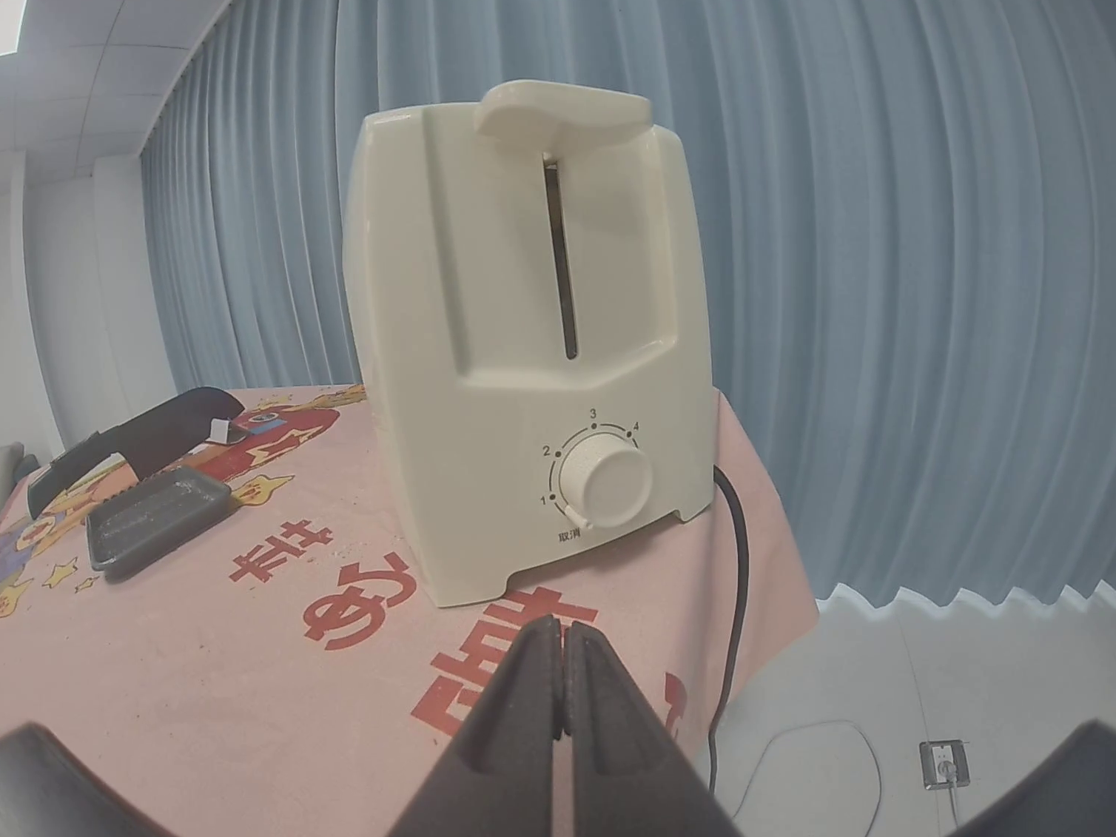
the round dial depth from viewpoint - 11.9 cm
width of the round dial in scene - 3.2 cm
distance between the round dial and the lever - 11.1 cm
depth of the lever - 9.4 cm
